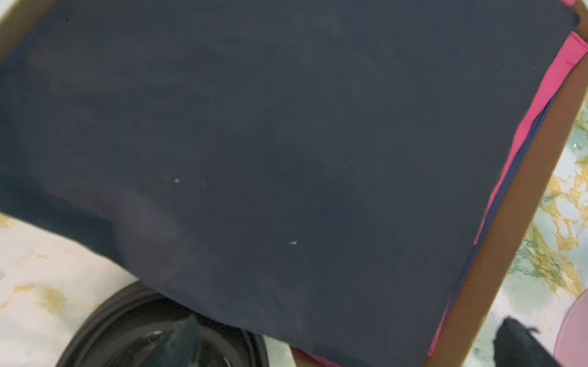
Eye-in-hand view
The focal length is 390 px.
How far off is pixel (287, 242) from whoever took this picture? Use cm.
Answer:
Looks like 16.4 centimeters.
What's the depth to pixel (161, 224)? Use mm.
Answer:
Pixel (161, 224) sits about 147 millimeters away.
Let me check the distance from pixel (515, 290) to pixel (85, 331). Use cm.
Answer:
Straight line: 24.7 centimeters.
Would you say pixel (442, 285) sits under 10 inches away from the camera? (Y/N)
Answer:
Y
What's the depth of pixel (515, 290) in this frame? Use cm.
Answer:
Its depth is about 25.7 centimeters.
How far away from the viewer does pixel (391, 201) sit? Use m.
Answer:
Depth: 0.179 meters.
